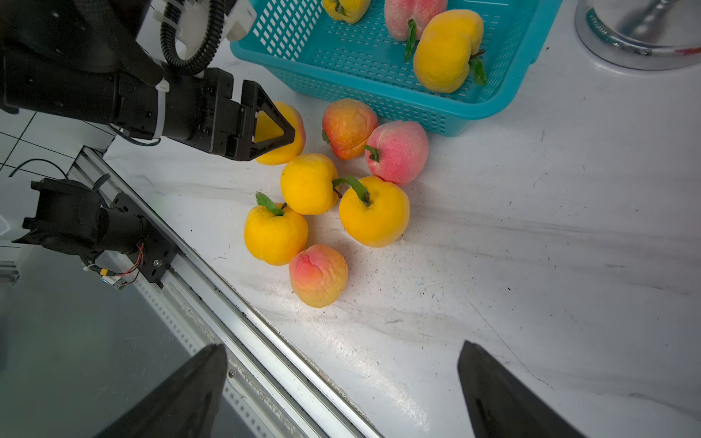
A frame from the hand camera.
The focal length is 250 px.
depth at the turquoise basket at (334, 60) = 40.8 centimetres
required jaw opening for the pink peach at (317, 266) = 6.6 centimetres
